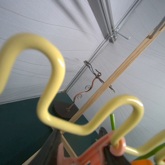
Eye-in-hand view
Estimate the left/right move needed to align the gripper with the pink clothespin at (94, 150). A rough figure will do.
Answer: right by 12 millimeters
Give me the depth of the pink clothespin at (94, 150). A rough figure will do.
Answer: 82 millimeters
